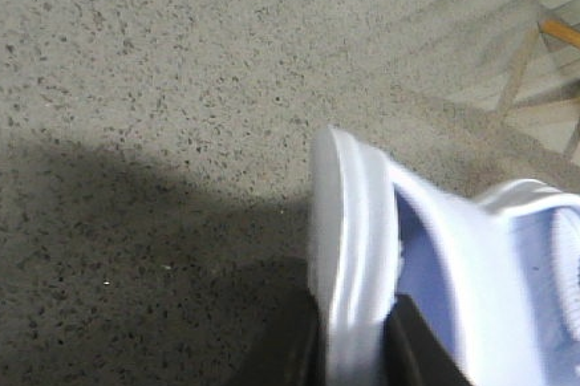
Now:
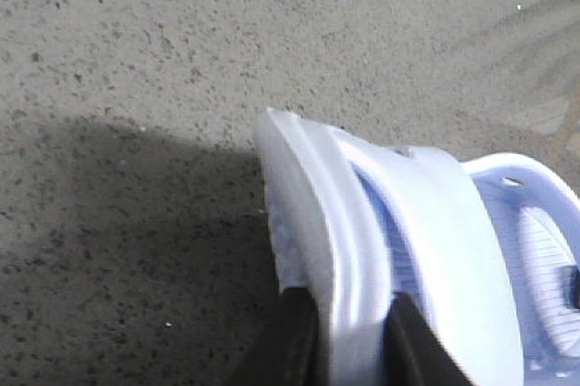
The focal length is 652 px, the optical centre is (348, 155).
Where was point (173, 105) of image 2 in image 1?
[106, 75]
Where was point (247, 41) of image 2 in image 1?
[180, 15]
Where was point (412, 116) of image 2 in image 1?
[347, 88]
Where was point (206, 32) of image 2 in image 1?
[138, 5]
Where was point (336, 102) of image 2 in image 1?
[271, 75]
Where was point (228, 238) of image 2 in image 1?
[164, 202]
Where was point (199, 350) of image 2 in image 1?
[137, 306]
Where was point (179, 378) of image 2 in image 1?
[118, 331]
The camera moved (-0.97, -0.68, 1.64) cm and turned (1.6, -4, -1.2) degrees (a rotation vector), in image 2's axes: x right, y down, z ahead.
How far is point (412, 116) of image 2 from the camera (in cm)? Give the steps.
In image 1: (347, 88)
Lens distortion: small
Without the rotation = (347, 88) rotated by (-1.6, 4, 1.2) degrees = (394, 107)
Disparity in x = 394 - 412 = -18 px
Pixels from centre = 394 - 348 = 46 px
Depth = (focal length * move right - pixels from centre * move ahead) / disparity = (652 * (-0.97) - 46 * 1.64) / (-18) = (-632.44 - 75.44) / (-18) = -707.88 / (-18) = 39.3 cm
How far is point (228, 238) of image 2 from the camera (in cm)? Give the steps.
In image 1: (164, 202)
Lens distortion: small
Without the rotation = (164, 202) rotated by (-1.6, 4, 1.2) degrees = (211, 216)
Disparity in y = 216 - 238 = -22 px
Pixels from centre = 216 - 155 = 61 px
Depth = (focal length * move down - pixels from centre * move ahead) / disparity = (652 * (-0.68) - 61 * 1.64) / (-22) = (-443.36 - 100.04) / (-22) = -543.4 / (-22) = 24.7 cm
